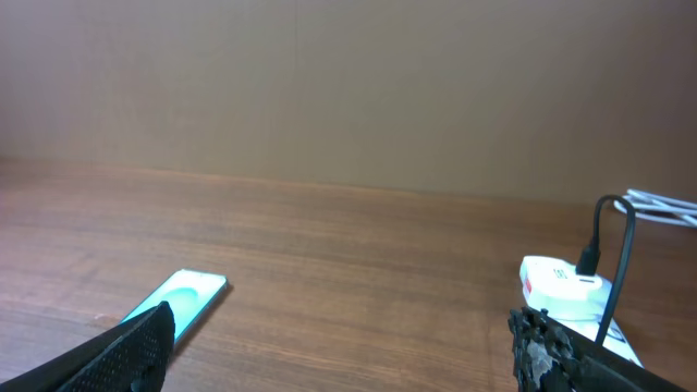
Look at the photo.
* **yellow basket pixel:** Not found.
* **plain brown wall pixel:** x=349, y=87
